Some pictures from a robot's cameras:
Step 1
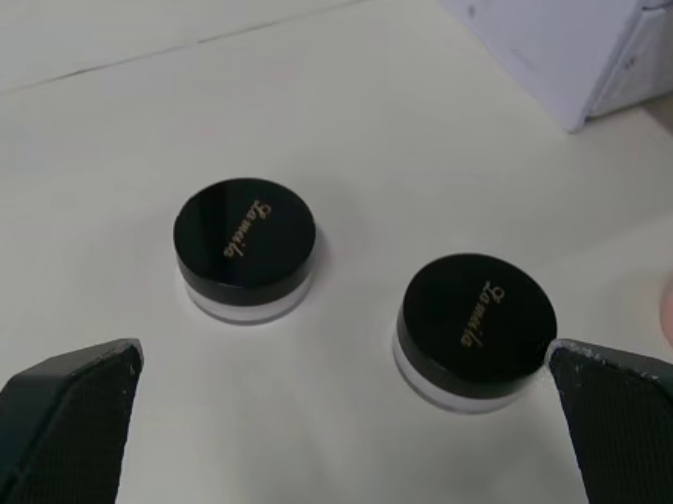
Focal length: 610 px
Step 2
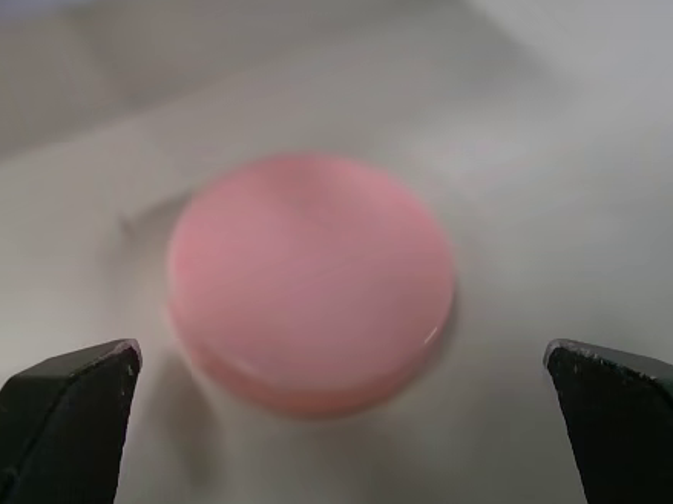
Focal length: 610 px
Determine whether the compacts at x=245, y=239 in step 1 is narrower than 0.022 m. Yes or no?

No

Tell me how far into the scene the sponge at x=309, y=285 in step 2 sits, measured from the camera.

Estimated at 0.109 m.

